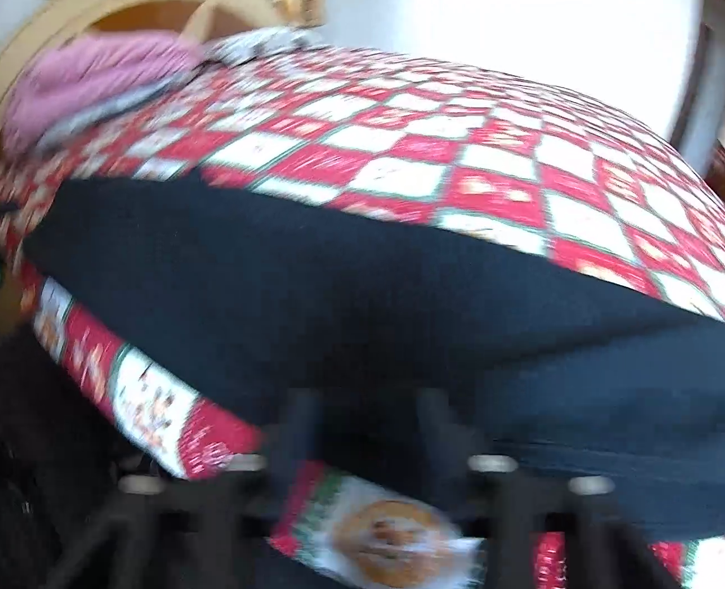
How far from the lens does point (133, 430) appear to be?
180 millimetres

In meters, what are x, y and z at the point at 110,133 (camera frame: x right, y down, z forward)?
(-0.484, -0.317, 0.476)

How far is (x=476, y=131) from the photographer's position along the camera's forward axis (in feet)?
1.454

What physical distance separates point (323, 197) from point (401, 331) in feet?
0.545

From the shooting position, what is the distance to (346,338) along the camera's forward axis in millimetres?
171

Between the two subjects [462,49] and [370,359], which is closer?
[370,359]

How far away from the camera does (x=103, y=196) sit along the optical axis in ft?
0.940

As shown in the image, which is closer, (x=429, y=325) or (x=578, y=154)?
(x=429, y=325)

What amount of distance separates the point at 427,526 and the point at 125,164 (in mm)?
499

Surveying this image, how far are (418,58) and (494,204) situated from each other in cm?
120.7

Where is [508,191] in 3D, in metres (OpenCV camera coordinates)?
(0.138, -0.099, 0.297)

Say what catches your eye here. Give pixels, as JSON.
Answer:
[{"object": "pants", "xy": [359, 286]}]

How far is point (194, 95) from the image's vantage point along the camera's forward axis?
24.56 inches

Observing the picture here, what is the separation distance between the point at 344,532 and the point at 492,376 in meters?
0.099

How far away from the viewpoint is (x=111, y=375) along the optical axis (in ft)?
0.625

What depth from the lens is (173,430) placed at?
16.8 cm

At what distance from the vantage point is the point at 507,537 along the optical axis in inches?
1.93
